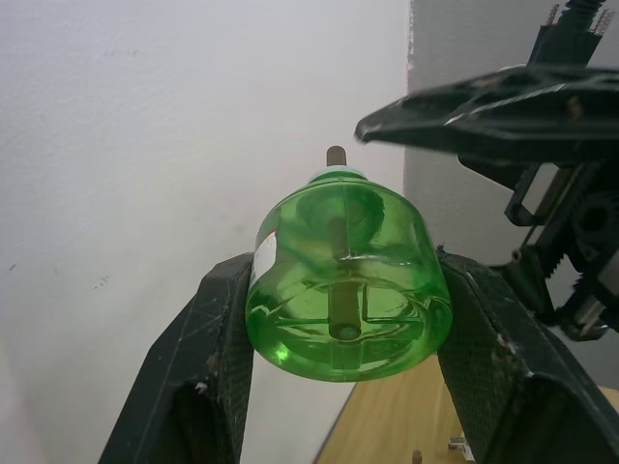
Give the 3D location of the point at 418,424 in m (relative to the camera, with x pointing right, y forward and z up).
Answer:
(0.121, 0.425, -0.213)

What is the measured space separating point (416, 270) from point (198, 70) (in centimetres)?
18.1

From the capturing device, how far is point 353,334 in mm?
78

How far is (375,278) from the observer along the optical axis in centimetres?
7.1

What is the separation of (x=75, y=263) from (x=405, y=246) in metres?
0.143

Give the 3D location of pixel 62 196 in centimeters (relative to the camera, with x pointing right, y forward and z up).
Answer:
(-9.8, 14.9, 1.5)

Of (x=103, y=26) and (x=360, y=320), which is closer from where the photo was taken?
(x=360, y=320)

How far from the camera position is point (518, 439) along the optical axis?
2.47 inches

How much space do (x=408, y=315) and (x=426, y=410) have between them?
0.432 meters

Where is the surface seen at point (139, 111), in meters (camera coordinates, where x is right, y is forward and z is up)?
(-0.079, 0.175, 0.057)

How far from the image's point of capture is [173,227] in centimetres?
20.2

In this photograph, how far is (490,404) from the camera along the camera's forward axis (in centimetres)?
6.5

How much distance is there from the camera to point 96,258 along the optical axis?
0.542 feet

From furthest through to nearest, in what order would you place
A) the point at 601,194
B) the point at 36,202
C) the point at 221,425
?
the point at 36,202
the point at 601,194
the point at 221,425

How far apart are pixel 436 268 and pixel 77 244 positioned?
14.6 cm

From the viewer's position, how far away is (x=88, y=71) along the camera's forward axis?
151 millimetres

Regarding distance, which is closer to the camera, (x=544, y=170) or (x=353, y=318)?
(x=353, y=318)

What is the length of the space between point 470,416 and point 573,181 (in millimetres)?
78

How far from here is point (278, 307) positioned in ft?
0.246

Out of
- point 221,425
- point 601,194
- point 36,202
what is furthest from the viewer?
point 36,202

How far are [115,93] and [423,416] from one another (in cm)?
43.9

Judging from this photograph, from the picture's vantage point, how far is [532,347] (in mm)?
61
